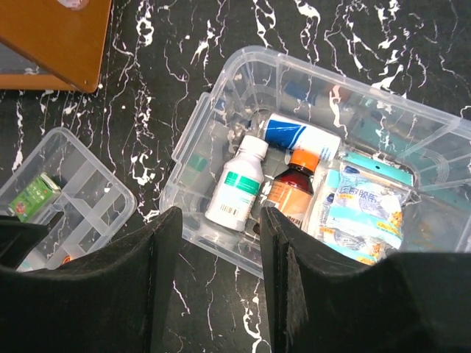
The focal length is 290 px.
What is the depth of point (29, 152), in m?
0.397
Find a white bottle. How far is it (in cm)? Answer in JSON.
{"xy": [236, 191], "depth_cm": 29.7}
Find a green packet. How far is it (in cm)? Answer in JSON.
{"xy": [41, 193], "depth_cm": 35.9}
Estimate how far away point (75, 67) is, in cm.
34.9
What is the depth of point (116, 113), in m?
0.383
